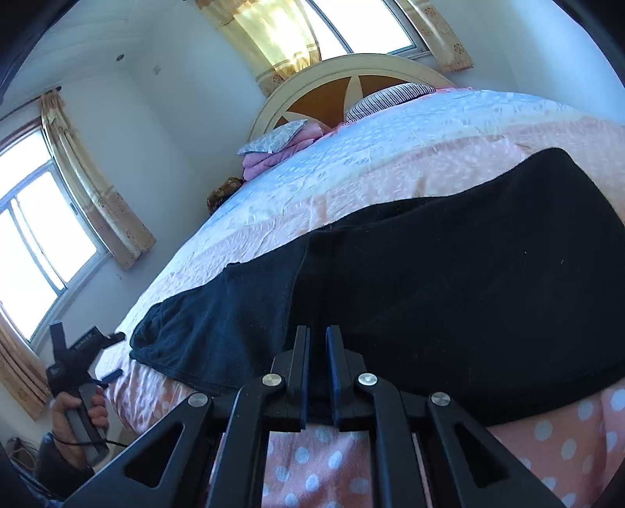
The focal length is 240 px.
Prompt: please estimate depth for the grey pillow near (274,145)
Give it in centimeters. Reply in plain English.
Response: I'd estimate 129.7 centimeters.

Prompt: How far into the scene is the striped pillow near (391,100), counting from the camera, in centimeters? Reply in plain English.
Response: I'd estimate 113.9 centimeters.

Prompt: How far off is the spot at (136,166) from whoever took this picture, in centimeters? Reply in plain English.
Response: The depth is 153.9 centimeters.

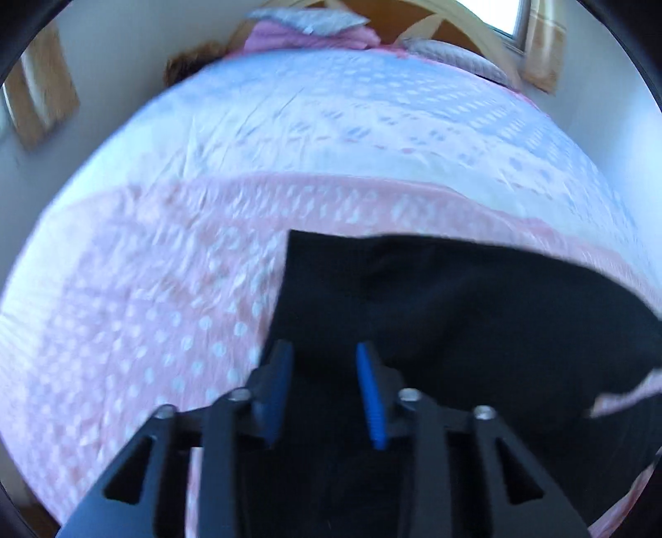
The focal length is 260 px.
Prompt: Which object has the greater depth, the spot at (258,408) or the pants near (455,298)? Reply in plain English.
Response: Looks like the pants near (455,298).

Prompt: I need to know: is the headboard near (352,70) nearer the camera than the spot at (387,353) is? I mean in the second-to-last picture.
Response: No.

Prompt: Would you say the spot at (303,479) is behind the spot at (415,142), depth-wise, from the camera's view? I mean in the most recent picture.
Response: No.

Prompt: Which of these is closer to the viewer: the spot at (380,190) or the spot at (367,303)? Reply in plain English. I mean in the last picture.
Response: It looks like the spot at (367,303) is nearer.

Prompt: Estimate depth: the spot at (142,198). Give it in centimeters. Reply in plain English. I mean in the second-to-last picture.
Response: Maybe 156.5 centimeters.

